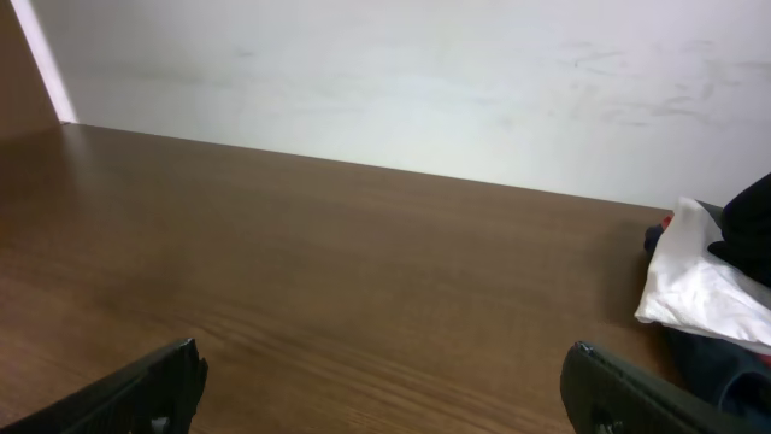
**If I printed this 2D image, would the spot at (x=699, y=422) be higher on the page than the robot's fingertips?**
No

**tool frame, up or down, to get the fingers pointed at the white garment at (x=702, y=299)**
Down

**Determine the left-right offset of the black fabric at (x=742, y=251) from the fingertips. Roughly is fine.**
26 centimetres to the right

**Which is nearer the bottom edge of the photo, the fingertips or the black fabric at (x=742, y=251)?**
The fingertips

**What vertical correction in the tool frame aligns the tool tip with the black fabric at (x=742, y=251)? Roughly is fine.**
7 centimetres down

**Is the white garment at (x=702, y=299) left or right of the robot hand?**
Right

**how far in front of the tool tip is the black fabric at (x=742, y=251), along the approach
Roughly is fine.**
18 centimetres

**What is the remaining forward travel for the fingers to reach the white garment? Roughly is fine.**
16 centimetres

